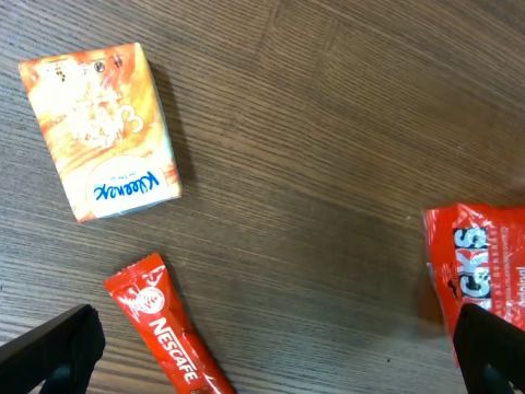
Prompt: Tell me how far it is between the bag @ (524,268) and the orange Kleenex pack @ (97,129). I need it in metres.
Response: About 0.257 metres.

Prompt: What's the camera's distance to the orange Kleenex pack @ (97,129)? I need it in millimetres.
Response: The orange Kleenex pack @ (97,129) sits about 160 millimetres away.

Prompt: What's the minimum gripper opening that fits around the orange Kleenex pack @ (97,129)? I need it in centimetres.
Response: 5.2 centimetres wide.

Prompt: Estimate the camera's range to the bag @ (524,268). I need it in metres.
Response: I'd say 0.223 metres.

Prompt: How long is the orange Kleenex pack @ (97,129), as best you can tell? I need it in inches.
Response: Maybe 2.9 inches.

